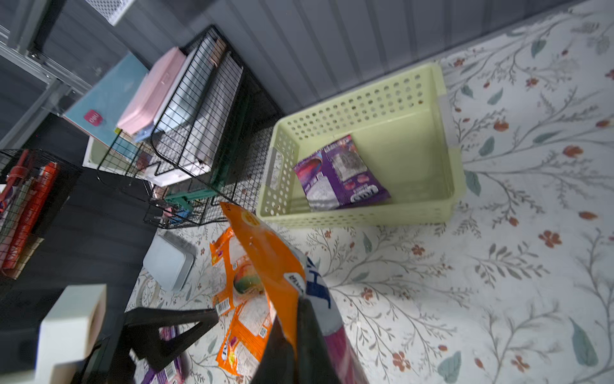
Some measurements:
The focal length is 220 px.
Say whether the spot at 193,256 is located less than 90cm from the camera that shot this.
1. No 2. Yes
2
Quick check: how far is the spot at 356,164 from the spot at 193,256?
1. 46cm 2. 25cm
1
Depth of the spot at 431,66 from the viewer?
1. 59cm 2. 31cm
2
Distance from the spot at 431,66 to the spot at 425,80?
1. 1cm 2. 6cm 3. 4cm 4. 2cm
4
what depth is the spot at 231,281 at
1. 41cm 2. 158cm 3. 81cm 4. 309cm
1
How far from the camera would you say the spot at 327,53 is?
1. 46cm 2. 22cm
1
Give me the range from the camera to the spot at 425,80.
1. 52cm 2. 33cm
2
